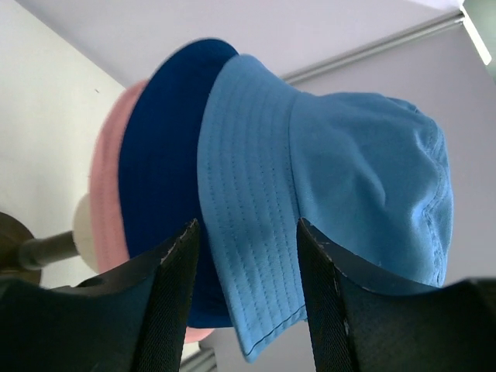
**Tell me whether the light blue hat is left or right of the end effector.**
right

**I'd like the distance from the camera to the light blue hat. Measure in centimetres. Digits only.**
16.3

